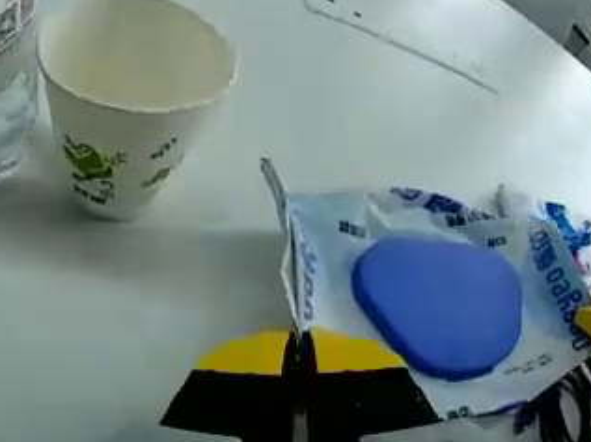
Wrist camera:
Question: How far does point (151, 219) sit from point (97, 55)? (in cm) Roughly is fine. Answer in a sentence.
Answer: Point (97, 55) and point (151, 219) are 8 cm apart.

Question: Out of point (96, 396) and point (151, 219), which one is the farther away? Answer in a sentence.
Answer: Of point (96, 396) and point (151, 219), the more distant from the viewpoint is point (151, 219).

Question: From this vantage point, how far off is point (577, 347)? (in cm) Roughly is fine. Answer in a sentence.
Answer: From the viewpoint of this photo, point (577, 347) is 18 cm away.

